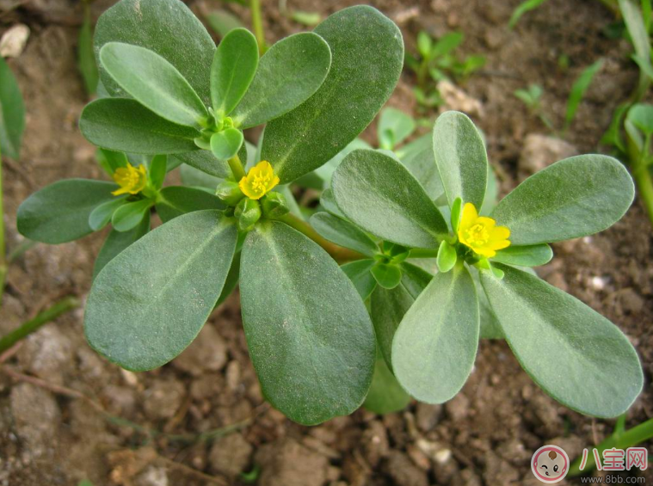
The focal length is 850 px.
### i need the depth for the yellow flower at [482, 232]
Use a full sentence.
The camera sees the yellow flower at [482, 232] at a depth of 10.8 centimeters.

### What's the camera's distance to the succulent green leaf at [304, 326]? Use a full sentence.
The succulent green leaf at [304, 326] lies at roughly 10.7 centimeters from the camera.

### Quick one: depth of the plant rosette at [492, 269]? Use a full sentence.
From the look of it, the plant rosette at [492, 269] is 10.9 centimeters from the camera.

### Give the depth of the fleshy stem at [321, 241] relative to the camera. Use a full sentence.
Along the camera's viewing axis, the fleshy stem at [321, 241] is 12.3 centimeters out.

### What distance separates point [606, 205] from the camera? Use a full sentence.
The camera is separated from point [606, 205] by 10.7 centimeters.

### Can you tell if point [576, 203] is more than 8 centimeters away from the camera?
yes

### How far back from the lens is point [291, 241]? Use a full sentence.
Point [291, 241] has a depth from the camera of 11.1 centimeters.

### Give me the depth of point [621, 187]. Use a full sentence.
The estimated depth of point [621, 187] from the camera is 10.6 centimeters.

